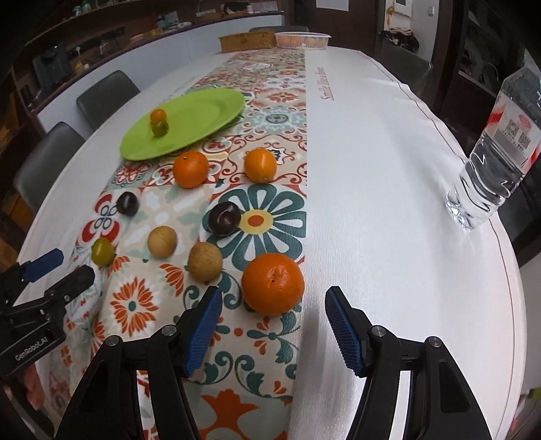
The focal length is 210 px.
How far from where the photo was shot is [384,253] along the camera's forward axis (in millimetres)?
157

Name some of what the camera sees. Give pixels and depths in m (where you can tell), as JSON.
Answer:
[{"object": "clear water bottle", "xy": [497, 158]}, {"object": "green plate", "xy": [202, 114], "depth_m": 0.290}]

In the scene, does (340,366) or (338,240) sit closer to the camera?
(340,366)

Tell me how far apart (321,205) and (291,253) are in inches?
2.15

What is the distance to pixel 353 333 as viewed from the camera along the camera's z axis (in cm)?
7.7

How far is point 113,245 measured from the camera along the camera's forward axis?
6.99 inches

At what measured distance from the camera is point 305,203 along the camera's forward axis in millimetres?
187

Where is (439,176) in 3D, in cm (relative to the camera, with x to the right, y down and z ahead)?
(21.9, -7.5, 20.3)

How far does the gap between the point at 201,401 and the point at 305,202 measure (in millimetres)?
187

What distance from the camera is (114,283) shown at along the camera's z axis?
0.507 feet

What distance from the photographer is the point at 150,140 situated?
27.0cm

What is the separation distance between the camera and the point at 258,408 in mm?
103

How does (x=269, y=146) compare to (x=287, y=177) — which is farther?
(x=269, y=146)

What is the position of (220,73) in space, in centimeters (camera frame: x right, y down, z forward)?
(-15.1, -45.3, 45.3)

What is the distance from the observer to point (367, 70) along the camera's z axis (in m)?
0.455

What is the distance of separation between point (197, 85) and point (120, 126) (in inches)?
8.86

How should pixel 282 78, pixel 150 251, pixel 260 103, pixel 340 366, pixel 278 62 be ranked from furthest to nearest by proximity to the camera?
pixel 278 62 > pixel 282 78 > pixel 260 103 > pixel 150 251 > pixel 340 366

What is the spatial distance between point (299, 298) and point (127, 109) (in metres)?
0.673
